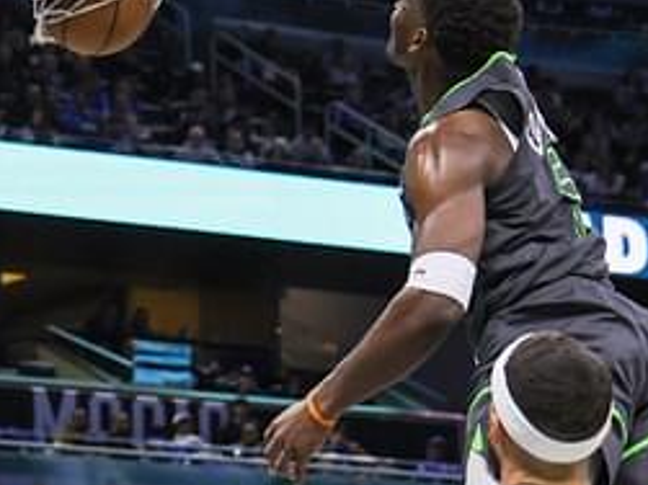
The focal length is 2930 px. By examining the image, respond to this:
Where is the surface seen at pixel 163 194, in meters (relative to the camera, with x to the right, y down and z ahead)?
(-1.59, -0.48, 29.12)

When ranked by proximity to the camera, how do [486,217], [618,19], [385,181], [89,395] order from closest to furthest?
[486,217], [89,395], [385,181], [618,19]

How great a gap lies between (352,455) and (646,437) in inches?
798

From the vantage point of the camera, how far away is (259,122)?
3137 cm

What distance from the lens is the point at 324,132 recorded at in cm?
3260

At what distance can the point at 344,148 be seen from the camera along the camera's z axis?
32602 millimetres

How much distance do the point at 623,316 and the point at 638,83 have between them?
99.9 ft

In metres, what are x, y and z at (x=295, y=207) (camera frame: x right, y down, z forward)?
(-0.29, -0.36, 29.92)

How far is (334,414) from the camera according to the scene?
5.79 metres

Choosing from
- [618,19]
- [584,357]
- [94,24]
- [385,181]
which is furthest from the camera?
[618,19]

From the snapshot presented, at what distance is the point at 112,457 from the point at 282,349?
1047cm

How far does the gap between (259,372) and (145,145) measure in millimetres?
2722

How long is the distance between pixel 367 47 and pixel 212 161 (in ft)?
19.6

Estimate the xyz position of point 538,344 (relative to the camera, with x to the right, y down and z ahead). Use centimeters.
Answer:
(37, 18, 511)

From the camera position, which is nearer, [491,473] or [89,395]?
[491,473]

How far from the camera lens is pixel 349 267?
32.8 metres

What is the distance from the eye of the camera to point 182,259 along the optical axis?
107ft

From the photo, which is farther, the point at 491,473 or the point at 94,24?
the point at 94,24

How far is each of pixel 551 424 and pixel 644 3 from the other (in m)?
32.6

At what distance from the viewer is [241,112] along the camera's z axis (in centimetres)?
3140

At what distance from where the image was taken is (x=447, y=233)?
228 inches

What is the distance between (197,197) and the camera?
1156 inches

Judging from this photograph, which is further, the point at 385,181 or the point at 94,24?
the point at 385,181
